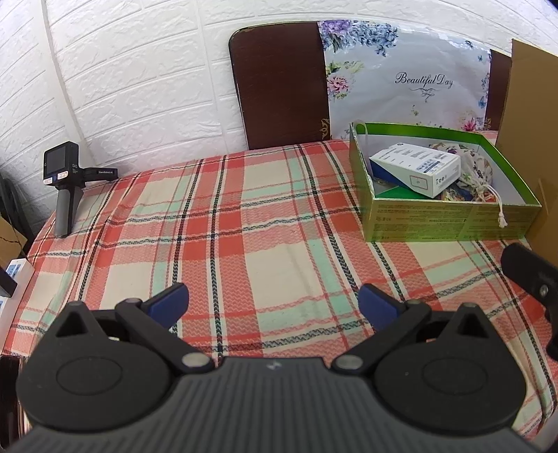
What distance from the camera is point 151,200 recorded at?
1.366 ft

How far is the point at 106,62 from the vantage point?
357mm

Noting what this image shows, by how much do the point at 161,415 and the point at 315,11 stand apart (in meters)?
0.545

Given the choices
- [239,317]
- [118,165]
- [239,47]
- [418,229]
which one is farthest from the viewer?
[118,165]

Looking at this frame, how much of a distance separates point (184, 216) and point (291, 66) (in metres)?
0.324

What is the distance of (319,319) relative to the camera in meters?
0.235

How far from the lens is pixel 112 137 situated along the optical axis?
0.466 meters

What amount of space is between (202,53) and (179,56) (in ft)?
0.141

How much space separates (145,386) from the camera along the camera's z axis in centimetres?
4.6

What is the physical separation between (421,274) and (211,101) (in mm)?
457

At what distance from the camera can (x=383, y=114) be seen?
18.99 inches

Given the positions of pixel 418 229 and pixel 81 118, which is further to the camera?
pixel 81 118

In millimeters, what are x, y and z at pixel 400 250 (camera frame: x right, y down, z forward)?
(153, 30, 284)

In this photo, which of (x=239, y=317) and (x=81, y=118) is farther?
(x=81, y=118)

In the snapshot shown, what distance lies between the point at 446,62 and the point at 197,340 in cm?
68.4

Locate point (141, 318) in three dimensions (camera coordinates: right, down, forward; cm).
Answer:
(-4.5, 3.3, 7.8)

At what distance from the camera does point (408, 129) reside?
0.381 metres

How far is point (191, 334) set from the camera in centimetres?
24.1

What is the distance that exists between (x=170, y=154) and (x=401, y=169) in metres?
0.448

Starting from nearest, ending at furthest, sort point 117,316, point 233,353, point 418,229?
point 117,316 < point 233,353 < point 418,229

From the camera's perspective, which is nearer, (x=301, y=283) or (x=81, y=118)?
(x=301, y=283)

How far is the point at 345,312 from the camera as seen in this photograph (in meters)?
0.238

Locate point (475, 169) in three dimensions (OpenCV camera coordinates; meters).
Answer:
(0.276, -0.075, 0.268)
